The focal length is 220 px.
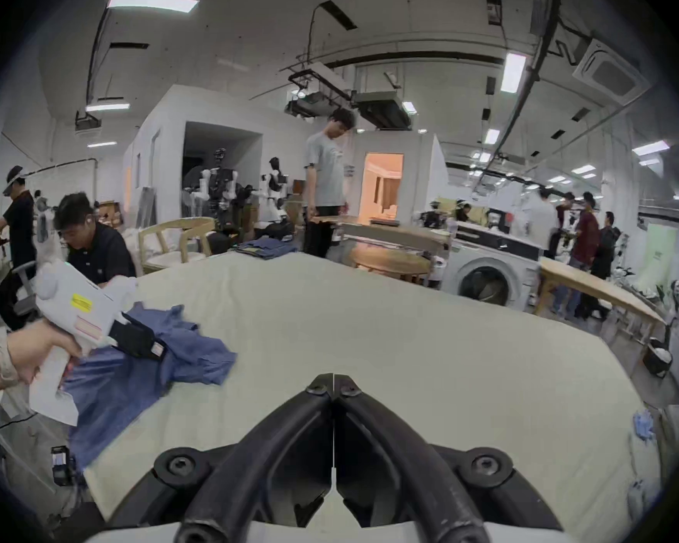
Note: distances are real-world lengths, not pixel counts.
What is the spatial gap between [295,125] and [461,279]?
5746mm

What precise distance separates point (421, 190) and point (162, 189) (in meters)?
6.04

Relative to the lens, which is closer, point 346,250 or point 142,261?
point 142,261

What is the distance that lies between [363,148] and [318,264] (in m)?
6.30

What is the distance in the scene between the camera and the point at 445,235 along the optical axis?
4.521ft

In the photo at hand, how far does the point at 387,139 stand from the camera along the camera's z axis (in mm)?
5645

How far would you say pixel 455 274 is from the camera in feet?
4.07

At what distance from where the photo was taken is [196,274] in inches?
29.70

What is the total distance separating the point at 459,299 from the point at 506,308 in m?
0.24

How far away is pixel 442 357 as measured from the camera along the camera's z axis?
0.47 meters

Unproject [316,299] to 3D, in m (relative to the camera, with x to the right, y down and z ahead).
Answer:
(-0.074, 0.090, 0.692)

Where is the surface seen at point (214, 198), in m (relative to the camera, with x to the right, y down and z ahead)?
(-1.736, -1.037, 2.653)

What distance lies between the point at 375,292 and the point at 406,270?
849mm

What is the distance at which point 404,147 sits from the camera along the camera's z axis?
5450mm

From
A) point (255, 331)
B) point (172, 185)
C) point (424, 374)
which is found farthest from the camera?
point (172, 185)

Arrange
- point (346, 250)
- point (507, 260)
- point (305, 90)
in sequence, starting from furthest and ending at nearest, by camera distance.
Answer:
point (305, 90) > point (346, 250) > point (507, 260)

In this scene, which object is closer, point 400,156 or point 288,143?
point 288,143

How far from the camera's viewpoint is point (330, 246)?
1930 mm

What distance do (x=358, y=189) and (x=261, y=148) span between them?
316.7 cm

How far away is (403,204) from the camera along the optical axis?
5938mm

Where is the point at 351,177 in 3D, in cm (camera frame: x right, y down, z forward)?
(36.8, -290.5, 640.0)

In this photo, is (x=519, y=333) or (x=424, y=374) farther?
(x=519, y=333)

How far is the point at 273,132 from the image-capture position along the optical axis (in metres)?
4.48
